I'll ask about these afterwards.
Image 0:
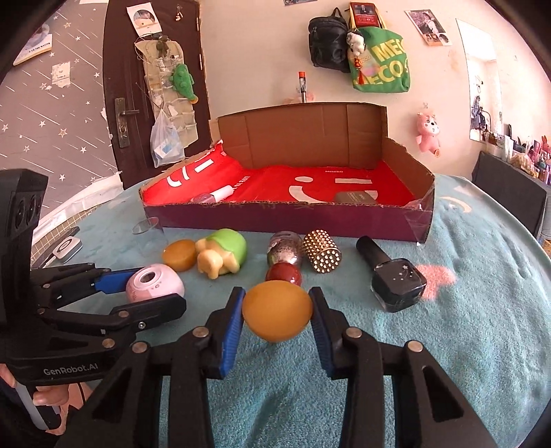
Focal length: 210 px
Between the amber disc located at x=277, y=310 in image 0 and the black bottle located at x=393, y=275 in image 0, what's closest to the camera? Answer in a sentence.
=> The amber disc sits closer.
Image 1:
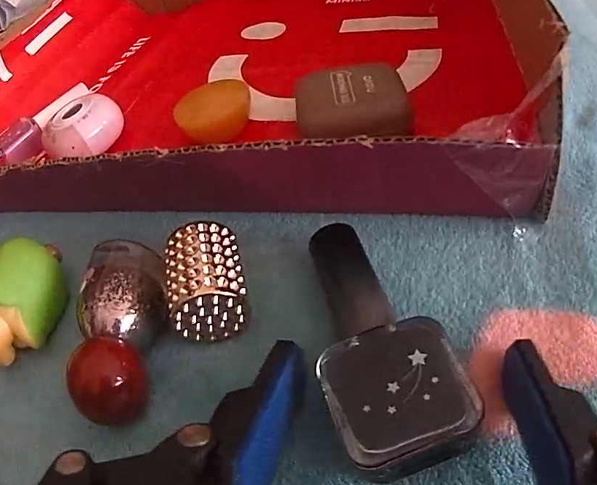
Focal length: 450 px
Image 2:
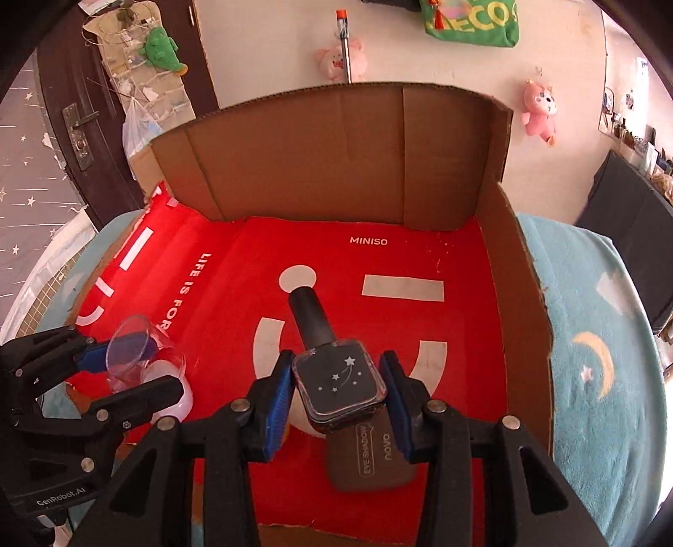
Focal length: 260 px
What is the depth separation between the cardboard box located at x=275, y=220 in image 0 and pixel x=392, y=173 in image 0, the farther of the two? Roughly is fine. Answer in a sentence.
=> The gap is 3 inches.
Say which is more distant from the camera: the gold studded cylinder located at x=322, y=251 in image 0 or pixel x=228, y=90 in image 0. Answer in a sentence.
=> The more distant is pixel x=228, y=90 in image 0.
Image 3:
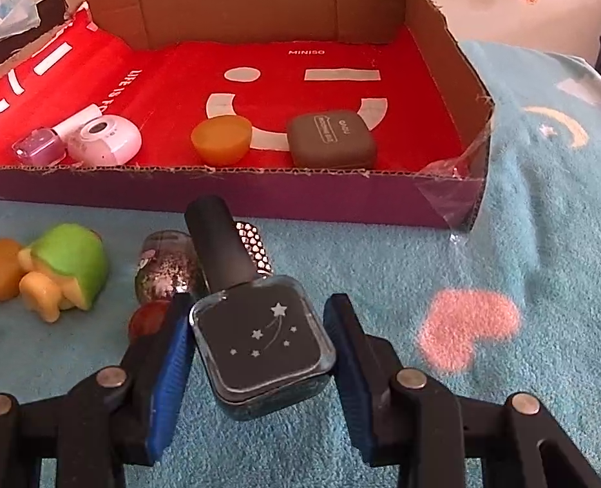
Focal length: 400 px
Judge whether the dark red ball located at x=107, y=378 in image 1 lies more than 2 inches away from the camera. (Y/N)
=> Y.
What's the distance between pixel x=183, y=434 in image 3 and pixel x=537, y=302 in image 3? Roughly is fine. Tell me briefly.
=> About 6 inches, straight-line.
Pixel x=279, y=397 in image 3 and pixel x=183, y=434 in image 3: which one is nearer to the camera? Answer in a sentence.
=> Pixel x=279, y=397 in image 3 is closer.
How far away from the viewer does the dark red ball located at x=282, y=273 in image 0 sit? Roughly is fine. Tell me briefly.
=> About 6 inches.
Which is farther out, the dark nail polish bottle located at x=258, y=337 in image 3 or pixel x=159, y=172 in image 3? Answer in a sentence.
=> Pixel x=159, y=172 in image 3, it's more distant.
